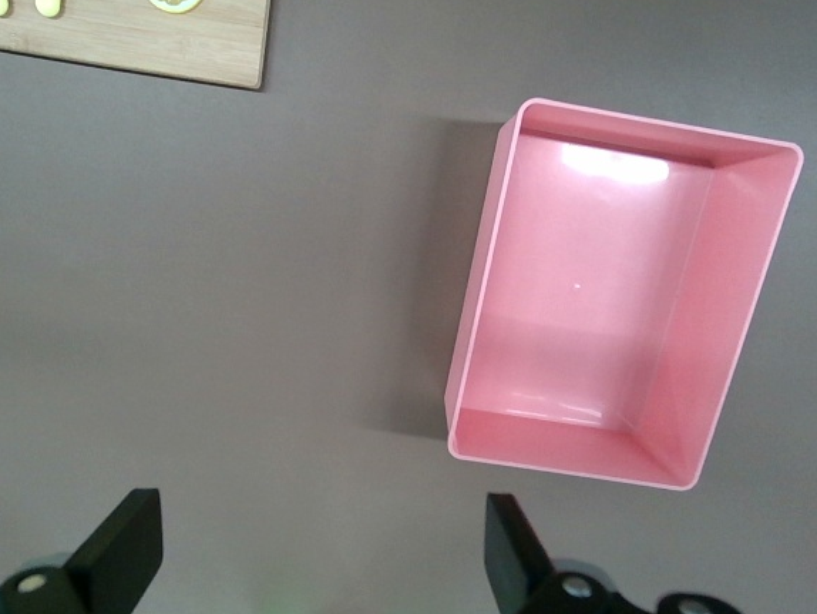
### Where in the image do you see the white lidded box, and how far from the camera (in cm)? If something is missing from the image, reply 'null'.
null

### At which pixel can you see the bin, and how far away, in cm? If something is missing from the image, reply 'null'.
(476, 314), 49.2 cm

